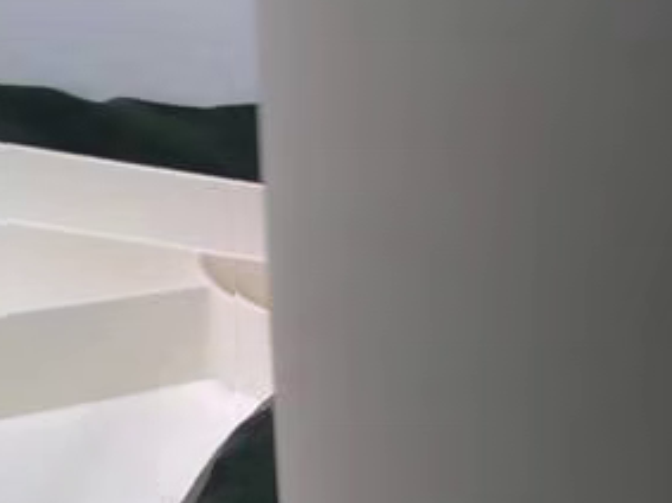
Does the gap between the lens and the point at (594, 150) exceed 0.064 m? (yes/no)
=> no
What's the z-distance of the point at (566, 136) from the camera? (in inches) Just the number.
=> 1.8
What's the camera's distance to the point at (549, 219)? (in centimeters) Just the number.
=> 4.7
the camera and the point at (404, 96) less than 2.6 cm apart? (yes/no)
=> no
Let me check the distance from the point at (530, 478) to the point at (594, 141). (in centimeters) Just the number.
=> 1.9
